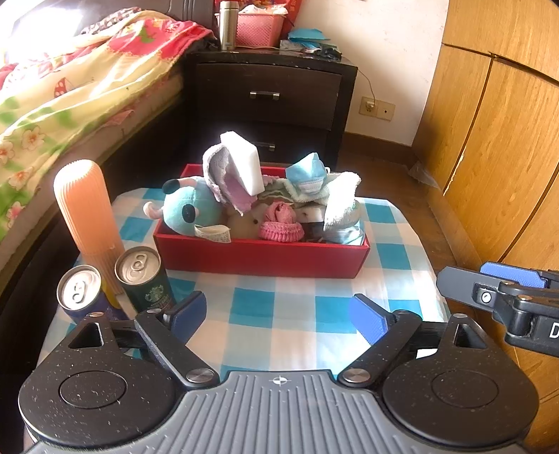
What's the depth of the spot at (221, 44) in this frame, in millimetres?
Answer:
716 millimetres
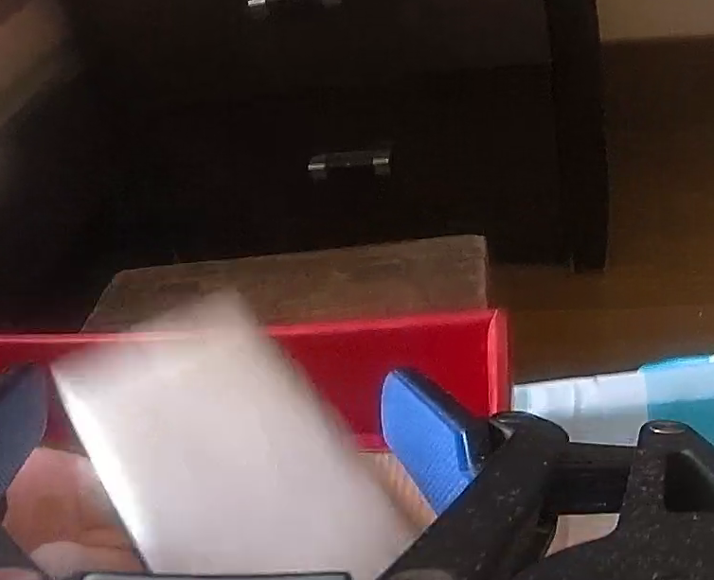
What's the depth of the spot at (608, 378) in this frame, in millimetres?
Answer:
305 millimetres
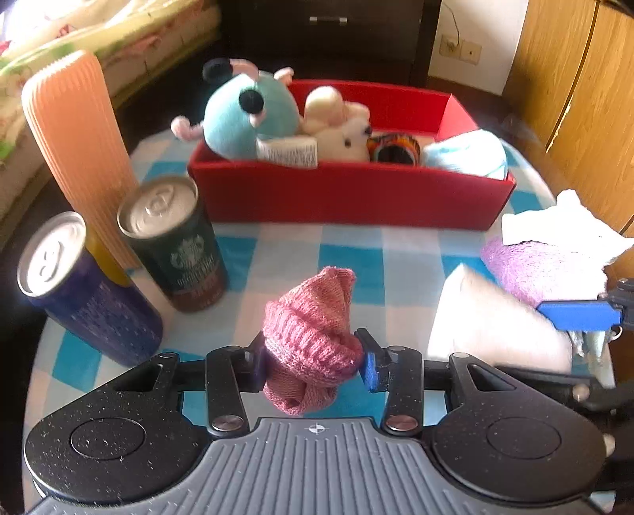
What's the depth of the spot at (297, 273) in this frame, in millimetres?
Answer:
235 millimetres
